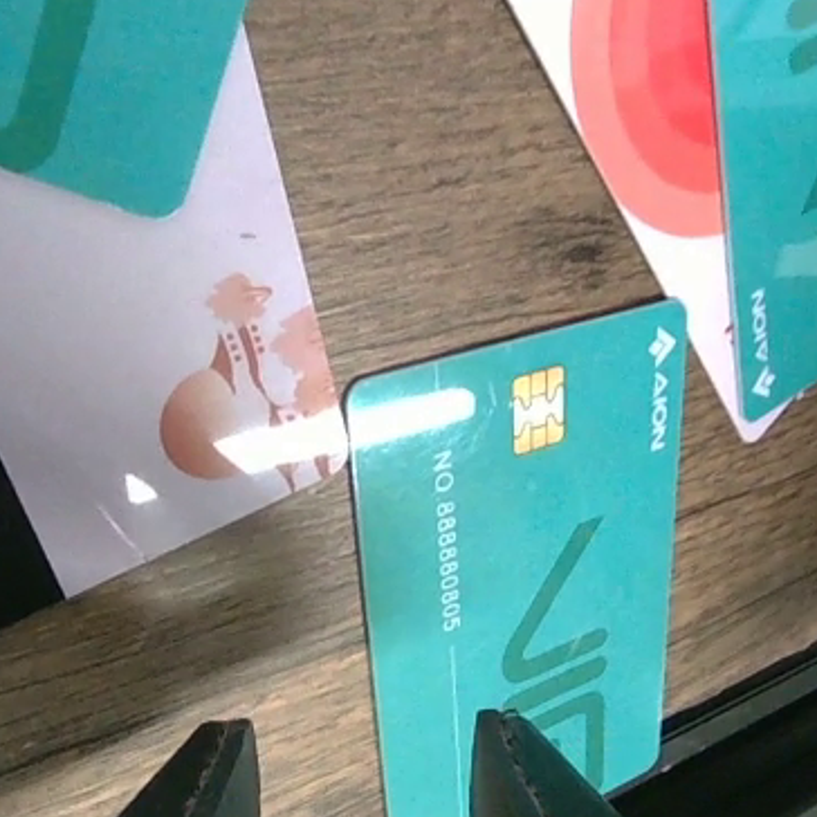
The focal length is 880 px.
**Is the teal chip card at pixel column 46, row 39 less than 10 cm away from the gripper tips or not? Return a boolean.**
True

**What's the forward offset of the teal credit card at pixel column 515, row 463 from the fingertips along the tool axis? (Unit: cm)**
3.5

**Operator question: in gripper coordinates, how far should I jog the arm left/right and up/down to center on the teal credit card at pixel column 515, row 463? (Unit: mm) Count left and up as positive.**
-20, 20

